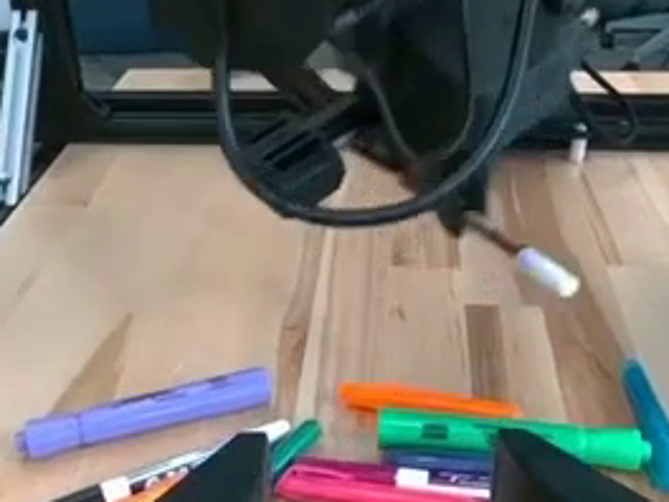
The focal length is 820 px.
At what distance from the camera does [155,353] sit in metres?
0.443

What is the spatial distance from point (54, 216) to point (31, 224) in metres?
0.017

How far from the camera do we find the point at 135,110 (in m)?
0.724

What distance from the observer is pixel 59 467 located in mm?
369

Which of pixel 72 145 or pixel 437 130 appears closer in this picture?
pixel 437 130

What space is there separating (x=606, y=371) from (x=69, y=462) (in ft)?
0.893

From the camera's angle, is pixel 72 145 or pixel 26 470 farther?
pixel 72 145

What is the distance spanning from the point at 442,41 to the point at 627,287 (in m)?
0.244

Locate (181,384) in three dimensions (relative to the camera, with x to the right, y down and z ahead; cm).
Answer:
(-8.0, 6.9, 42.1)

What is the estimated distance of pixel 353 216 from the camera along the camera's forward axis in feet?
1.104

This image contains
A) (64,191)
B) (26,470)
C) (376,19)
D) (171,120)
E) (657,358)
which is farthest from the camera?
(171,120)

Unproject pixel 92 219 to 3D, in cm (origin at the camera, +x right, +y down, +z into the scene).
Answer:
(-17.1, -2.2, 57.9)

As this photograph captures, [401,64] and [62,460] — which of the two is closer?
[401,64]

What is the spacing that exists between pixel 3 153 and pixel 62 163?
0.055 meters

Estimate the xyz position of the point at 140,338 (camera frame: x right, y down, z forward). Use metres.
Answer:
(-0.109, 0.049, 0.457)

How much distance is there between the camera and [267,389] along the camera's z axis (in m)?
0.400

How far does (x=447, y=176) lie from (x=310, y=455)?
14.4 cm

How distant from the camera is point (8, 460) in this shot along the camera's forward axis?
37.5 cm

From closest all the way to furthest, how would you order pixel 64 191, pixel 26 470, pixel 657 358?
pixel 26 470 < pixel 657 358 < pixel 64 191

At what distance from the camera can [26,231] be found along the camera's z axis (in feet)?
1.859

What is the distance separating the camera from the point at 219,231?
1.839ft

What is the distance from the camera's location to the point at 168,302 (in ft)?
1.599

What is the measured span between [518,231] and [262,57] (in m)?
0.322
